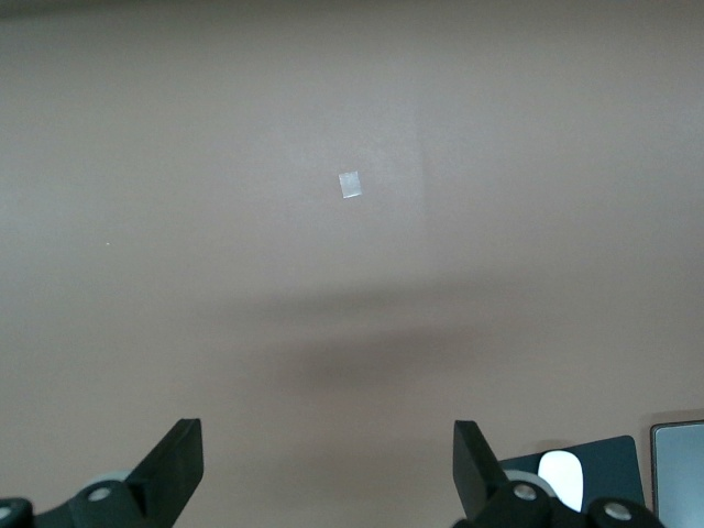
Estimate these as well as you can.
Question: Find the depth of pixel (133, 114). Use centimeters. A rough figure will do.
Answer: 53 centimetres

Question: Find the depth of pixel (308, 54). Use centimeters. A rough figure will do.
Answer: 52 centimetres

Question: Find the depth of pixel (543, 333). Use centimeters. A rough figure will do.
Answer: 56 centimetres

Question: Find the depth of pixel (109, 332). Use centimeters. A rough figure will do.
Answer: 57 centimetres

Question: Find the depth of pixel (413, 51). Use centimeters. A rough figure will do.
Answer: 51 centimetres

